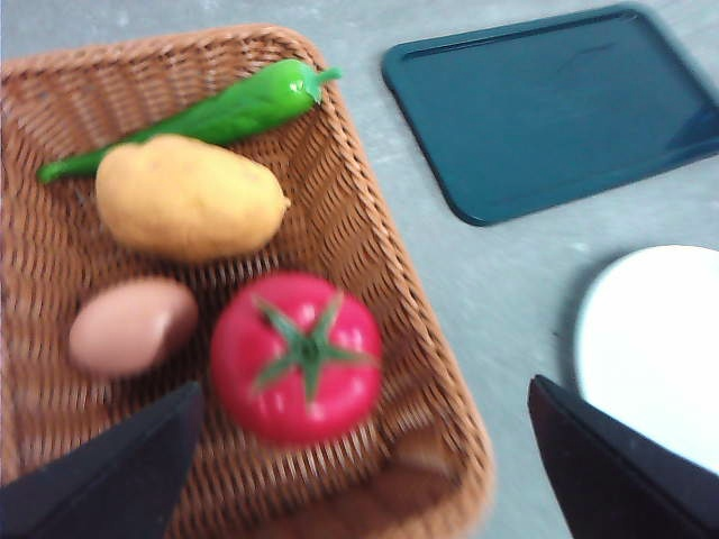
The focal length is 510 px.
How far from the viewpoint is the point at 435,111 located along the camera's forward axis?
1.261 feet

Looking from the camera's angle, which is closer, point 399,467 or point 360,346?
point 360,346

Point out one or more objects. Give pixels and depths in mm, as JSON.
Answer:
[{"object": "egg", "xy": [133, 323], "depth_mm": 244}, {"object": "potato", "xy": [189, 199], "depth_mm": 253}, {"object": "tomato", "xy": [294, 355], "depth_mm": 218}, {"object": "basket", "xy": [371, 215], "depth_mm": 271}]

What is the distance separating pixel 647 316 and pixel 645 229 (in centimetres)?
7.1

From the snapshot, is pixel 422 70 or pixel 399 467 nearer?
pixel 399 467

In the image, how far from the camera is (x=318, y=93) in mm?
291

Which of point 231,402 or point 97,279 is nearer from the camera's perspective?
point 231,402

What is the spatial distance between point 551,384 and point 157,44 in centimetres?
29.0

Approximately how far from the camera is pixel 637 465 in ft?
0.268

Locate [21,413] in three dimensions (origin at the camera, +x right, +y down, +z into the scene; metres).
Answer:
(-0.145, 0.060, 0.214)

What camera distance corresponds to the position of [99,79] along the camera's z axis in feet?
0.966

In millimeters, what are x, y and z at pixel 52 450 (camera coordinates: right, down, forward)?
(-136, 78, 220)

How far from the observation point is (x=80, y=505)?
79mm

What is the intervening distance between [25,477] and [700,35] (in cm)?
60.0

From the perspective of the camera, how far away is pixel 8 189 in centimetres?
25.9

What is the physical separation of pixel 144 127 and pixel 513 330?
0.264 metres

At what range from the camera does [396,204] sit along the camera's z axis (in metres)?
0.350

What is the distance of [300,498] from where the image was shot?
0.258 metres
